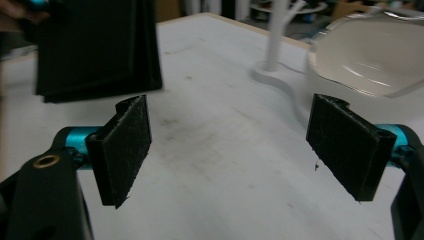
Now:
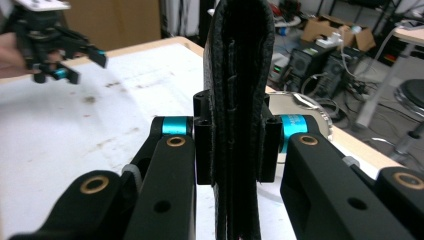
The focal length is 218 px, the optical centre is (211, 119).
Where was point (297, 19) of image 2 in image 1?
[323, 4]
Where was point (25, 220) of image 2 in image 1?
hidden
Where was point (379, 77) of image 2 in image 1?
out of view
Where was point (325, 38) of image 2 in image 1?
[361, 12]
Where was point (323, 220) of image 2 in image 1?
on the gripper
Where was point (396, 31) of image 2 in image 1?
out of view
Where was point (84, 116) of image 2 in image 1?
hidden
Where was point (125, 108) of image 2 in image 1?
hidden
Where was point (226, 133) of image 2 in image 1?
moved
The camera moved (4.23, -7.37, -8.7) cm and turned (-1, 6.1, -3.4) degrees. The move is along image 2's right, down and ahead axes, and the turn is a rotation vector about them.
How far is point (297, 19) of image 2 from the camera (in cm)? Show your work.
Same point in image 1: (323, 4)
Lens distortion: small
Corrected for the turn = (323, 4) rotated by (1, -6.1, 3.4) degrees = (302, 11)
Shift in y = 11 - 19 = -8 px, too small to triangulate
Depth by eye ≈ 301.7 cm
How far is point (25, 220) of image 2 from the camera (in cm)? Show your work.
Same point in image 1: hidden, so can't triangulate
Depth by eye ≈ 27.9 cm
